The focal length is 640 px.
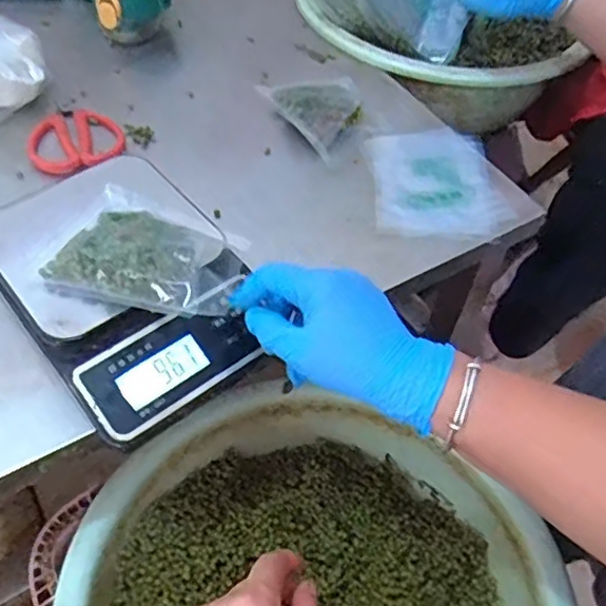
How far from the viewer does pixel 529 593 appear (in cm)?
52.0

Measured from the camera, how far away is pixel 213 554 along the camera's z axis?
539 mm

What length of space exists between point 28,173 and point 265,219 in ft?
0.743

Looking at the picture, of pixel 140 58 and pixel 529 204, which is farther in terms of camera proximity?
pixel 140 58

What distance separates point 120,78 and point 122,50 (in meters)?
0.057

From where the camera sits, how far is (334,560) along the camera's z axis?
56.5 centimetres

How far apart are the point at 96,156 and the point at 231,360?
0.888 feet

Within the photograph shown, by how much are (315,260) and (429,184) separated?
145 mm

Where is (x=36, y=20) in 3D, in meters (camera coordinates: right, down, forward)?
(-0.304, -0.322, 0.727)

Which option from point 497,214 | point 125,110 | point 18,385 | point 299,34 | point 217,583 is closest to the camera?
point 18,385

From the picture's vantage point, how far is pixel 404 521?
1.969 feet

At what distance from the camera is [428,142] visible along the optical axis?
624 mm

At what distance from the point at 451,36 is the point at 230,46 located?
25.1 centimetres

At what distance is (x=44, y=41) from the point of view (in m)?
0.704

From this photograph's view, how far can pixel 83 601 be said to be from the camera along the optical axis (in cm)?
47.5

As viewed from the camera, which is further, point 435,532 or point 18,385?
point 435,532

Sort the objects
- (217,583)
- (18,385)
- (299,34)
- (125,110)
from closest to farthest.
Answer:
(18,385) < (217,583) < (125,110) < (299,34)

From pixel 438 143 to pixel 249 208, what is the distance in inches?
7.89

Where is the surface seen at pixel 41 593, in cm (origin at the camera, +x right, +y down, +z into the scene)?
(-19.9, 22.2, 48.6)

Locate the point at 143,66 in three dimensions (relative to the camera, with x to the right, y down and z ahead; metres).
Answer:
(-0.177, -0.262, 0.708)

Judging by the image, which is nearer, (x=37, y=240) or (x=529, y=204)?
(x=37, y=240)

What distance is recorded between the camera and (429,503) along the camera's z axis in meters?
0.612

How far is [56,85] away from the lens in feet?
2.169
